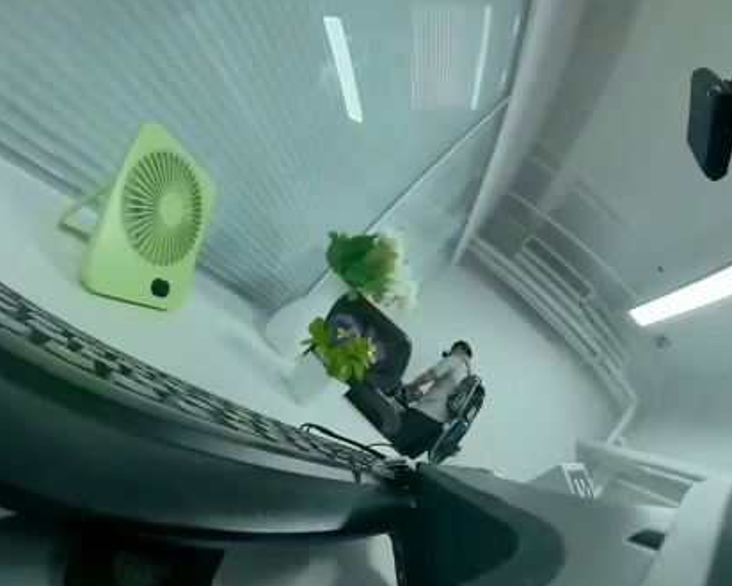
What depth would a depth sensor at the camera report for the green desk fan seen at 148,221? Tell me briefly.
Approximately 7.7 inches.

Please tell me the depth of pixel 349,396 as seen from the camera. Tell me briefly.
Around 26.5 inches.

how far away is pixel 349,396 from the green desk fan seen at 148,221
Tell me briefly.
Just about 24.0 inches.

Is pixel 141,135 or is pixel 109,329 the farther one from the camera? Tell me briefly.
Pixel 141,135.

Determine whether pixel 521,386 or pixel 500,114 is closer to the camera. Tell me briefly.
Pixel 500,114, I think.

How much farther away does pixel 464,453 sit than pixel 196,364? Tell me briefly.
Approximately 91.0 inches.

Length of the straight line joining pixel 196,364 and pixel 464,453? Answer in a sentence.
I get 121.0 inches.

